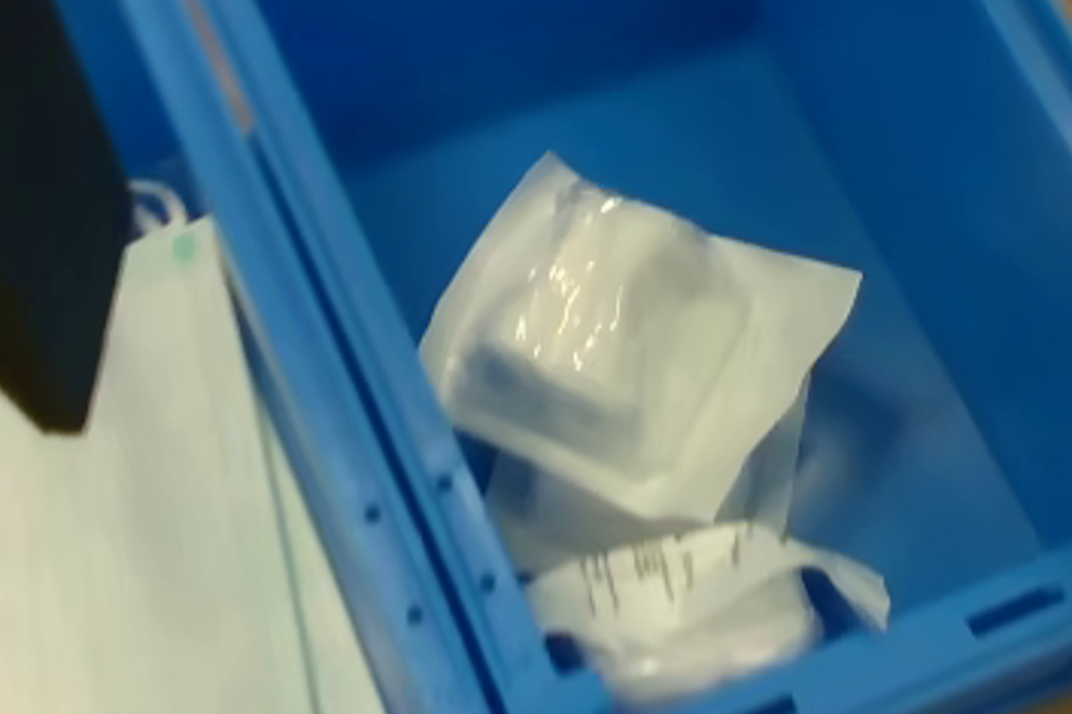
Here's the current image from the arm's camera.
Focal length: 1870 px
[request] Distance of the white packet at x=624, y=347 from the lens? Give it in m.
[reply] 0.405 m
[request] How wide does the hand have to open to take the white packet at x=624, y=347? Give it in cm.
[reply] 7.9 cm
